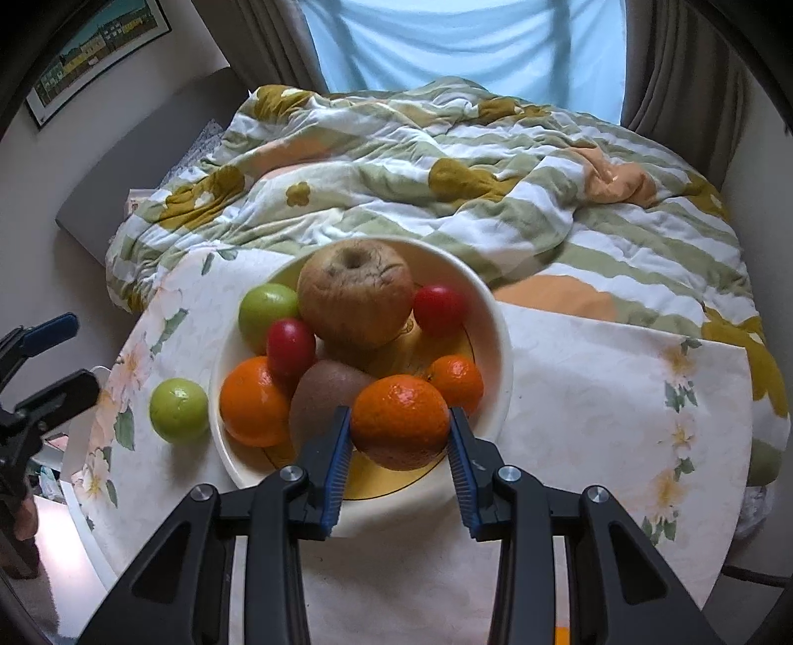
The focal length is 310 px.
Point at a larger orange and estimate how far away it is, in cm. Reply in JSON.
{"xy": [400, 415], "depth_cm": 9.8}
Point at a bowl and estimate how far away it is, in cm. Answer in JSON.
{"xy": [378, 495], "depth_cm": 16.0}
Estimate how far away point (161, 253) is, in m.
0.70
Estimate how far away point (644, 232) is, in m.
0.43
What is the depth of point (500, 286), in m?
0.41
